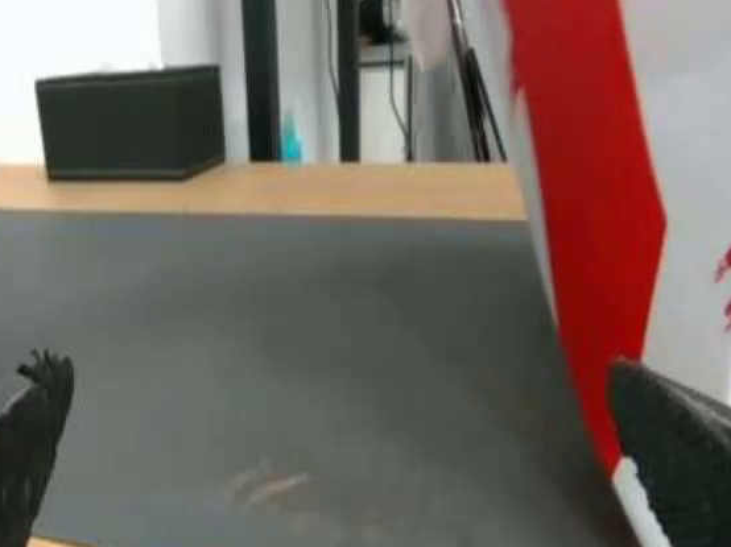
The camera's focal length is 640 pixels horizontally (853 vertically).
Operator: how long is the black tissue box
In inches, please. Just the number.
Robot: 8.9
